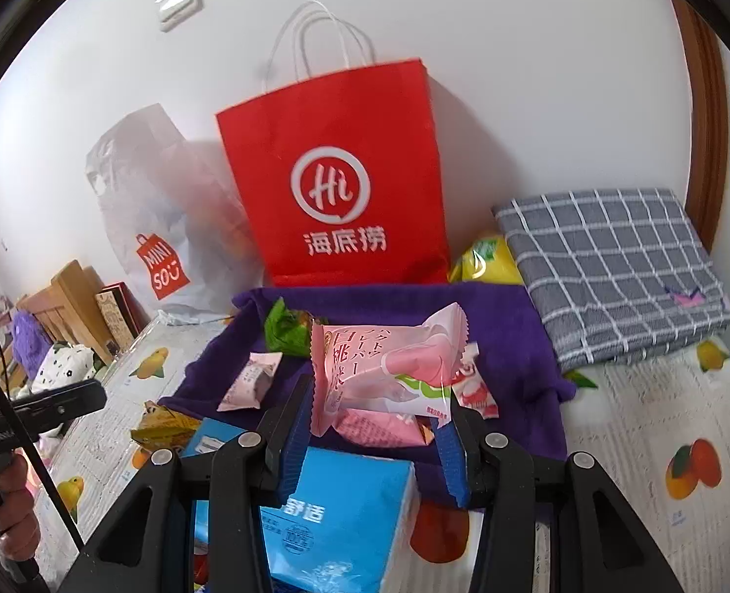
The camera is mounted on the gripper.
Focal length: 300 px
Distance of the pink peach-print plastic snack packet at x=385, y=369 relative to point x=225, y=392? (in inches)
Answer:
about 10.0 in
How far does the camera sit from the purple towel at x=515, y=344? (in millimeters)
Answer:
about 244 mm
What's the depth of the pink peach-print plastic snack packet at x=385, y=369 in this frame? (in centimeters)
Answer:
about 9.8 cm
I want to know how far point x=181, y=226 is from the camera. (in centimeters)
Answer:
about 32.0 cm
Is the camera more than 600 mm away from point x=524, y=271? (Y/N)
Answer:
N
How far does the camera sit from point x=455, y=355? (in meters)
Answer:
about 0.099 m
